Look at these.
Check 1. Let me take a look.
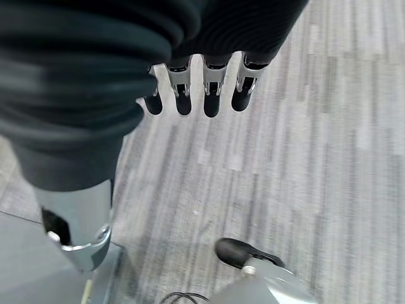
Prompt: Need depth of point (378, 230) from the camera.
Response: 530 millimeters

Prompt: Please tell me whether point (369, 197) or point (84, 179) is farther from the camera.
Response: point (369, 197)

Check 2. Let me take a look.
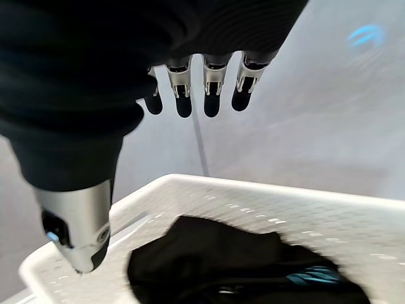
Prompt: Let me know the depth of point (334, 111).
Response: 361 millimeters

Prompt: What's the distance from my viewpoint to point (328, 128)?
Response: 372 millimeters

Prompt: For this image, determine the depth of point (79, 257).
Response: 79 millimeters

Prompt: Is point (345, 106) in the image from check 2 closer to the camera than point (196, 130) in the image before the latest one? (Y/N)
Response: Y

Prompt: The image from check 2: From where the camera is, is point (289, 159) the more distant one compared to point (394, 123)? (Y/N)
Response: Y

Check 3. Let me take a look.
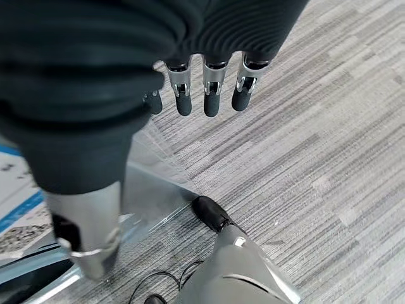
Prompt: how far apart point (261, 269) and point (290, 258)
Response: 366 millimeters

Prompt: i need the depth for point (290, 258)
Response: 540 millimeters

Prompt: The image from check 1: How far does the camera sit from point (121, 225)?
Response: 598 millimeters

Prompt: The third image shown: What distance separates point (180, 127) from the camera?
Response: 641 millimeters

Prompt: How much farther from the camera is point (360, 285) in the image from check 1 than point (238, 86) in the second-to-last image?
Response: 333 millimeters

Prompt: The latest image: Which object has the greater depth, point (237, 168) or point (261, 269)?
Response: point (237, 168)

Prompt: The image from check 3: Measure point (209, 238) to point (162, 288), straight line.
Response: 184 millimeters

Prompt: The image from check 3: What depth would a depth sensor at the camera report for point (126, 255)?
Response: 579 millimeters

